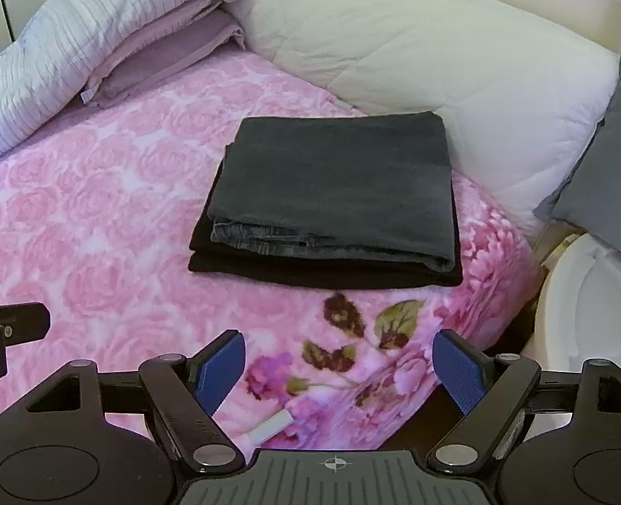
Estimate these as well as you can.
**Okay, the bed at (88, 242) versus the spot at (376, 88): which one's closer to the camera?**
The closer one is the bed at (88, 242).

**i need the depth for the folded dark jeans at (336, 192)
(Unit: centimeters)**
About 51 centimeters.

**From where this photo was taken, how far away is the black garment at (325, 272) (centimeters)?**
The black garment at (325, 272) sits about 48 centimeters away.

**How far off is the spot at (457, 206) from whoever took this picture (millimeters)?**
Its depth is about 566 millimeters.

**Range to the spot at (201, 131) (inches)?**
30 inches.

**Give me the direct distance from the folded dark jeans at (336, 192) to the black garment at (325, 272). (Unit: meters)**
I'd say 0.10 meters.

